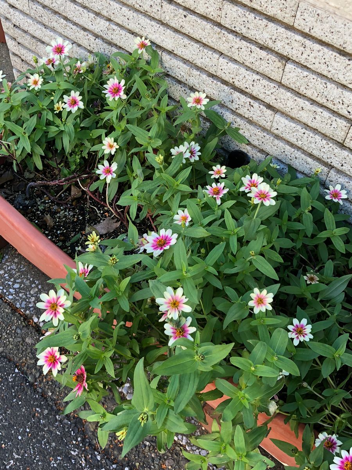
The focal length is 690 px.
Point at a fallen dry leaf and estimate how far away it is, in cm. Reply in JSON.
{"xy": [107, 226], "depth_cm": 119.7}
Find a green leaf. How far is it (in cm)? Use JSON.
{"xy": [141, 389], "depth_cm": 80.7}
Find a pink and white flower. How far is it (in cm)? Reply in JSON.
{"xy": [53, 306], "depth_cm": 86.8}
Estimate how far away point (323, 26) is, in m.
0.941
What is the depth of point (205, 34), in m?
1.077
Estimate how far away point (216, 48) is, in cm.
108.2
